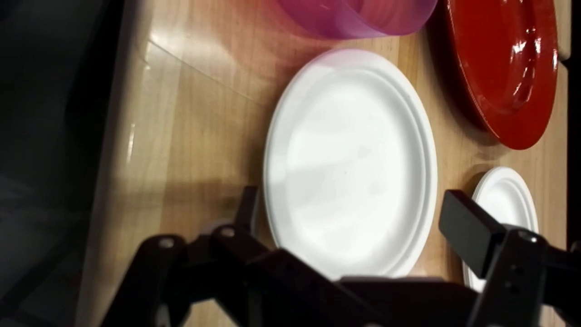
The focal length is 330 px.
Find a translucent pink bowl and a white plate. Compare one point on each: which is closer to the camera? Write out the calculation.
Translucent pink bowl: at (333, 18), depth ≈ 16.3 cm
White plate: at (352, 174), depth ≈ 21.2 cm
Comparison: 16.3 < 21.2
Closer to the camera: translucent pink bowl
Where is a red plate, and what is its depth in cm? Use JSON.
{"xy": [503, 30], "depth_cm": 35.6}
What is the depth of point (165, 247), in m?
0.10
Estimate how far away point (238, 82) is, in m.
0.17
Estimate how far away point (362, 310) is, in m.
0.07
